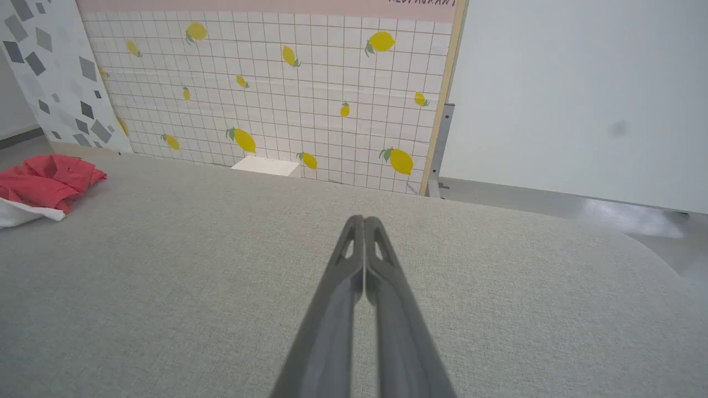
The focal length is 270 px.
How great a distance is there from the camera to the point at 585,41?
0.820m

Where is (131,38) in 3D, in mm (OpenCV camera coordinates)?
(-778, -551, 907)

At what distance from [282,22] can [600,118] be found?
1.096 meters

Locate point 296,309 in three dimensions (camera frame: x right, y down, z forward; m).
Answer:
(-0.056, 0.106, 0.257)

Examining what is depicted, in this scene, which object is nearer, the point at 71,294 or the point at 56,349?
the point at 56,349

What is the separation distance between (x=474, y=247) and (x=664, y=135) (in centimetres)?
111.4

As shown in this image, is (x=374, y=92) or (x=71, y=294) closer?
(x=71, y=294)

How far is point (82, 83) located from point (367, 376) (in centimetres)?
150.9

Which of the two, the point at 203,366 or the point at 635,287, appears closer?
the point at 203,366

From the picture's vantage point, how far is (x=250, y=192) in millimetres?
430

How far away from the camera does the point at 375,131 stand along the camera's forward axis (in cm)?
91.1

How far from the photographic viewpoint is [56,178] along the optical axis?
35.3 centimetres

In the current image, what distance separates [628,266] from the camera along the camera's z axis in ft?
1.122

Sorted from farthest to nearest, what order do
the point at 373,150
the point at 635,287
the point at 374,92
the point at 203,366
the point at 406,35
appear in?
1. the point at 373,150
2. the point at 374,92
3. the point at 406,35
4. the point at 635,287
5. the point at 203,366

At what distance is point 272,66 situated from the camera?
86.6 cm

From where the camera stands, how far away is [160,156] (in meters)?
1.167

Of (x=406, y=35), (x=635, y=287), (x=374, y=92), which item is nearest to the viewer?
(x=635, y=287)

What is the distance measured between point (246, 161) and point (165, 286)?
83.0 cm

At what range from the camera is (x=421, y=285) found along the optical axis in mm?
288

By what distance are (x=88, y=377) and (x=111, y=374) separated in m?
0.017

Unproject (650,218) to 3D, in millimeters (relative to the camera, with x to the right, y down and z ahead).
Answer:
(1189, 84, 1061)

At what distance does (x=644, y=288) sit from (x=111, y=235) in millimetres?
643

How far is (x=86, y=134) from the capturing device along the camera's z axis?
46.79 inches
